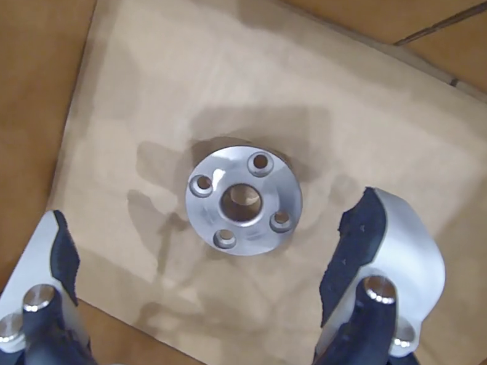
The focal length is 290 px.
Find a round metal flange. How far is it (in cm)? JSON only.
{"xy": [244, 200], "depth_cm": 15.6}
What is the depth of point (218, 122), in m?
0.156
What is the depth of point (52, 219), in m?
0.107
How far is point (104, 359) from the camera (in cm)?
18.1
